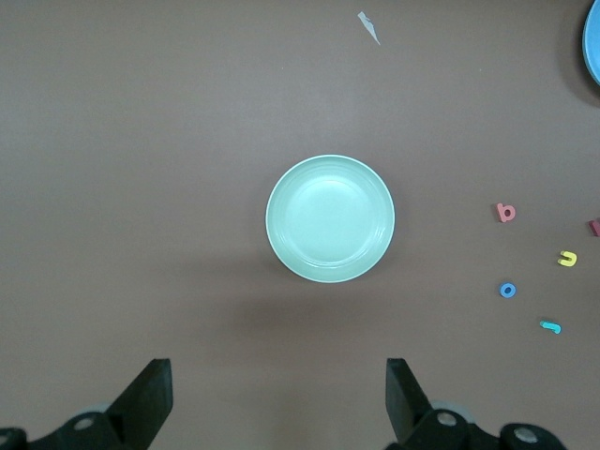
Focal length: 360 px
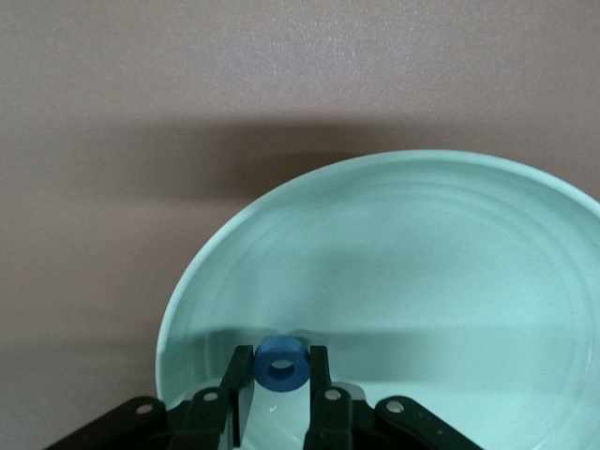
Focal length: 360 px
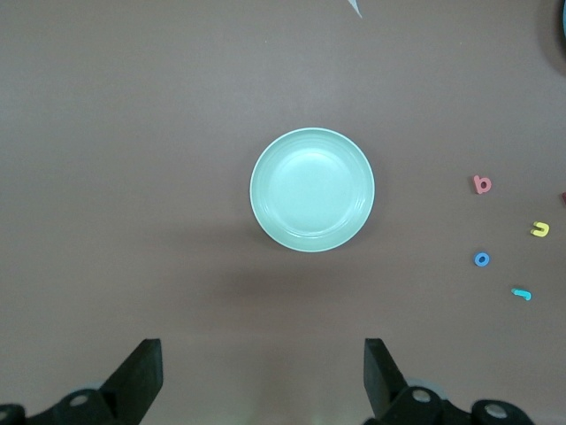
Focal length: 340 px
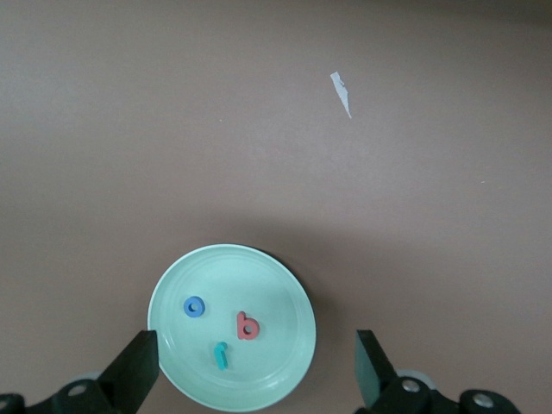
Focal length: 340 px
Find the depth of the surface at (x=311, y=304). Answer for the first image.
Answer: about 60.1 cm
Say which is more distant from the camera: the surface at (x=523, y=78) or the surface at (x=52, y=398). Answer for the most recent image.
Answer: the surface at (x=523, y=78)
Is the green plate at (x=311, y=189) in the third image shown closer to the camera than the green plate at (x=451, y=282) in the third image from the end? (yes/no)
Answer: no
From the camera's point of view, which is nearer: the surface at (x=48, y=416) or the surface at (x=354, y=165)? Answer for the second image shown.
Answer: the surface at (x=354, y=165)
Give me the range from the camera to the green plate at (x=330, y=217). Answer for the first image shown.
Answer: about 57.6 cm
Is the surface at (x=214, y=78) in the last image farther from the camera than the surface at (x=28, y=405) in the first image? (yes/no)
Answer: no
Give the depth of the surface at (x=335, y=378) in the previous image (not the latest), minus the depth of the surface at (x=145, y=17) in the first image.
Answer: 9.8 cm
